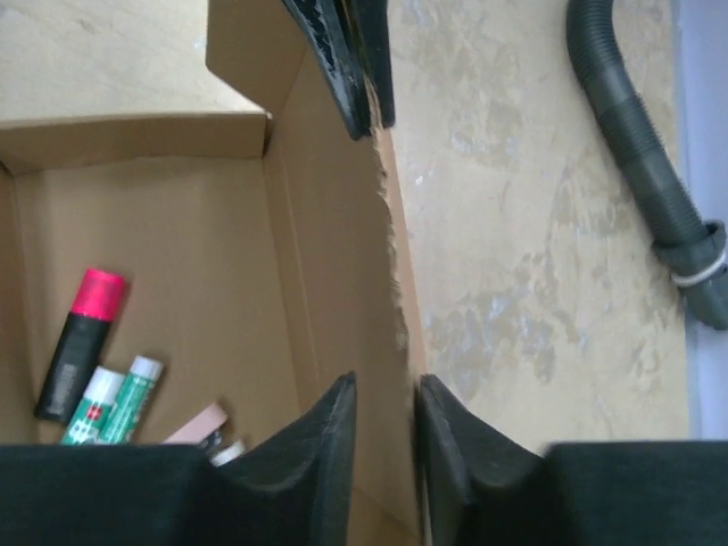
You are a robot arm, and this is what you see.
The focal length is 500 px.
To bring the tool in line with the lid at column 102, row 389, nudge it left.
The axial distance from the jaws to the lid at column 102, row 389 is 9.3 centimeters.
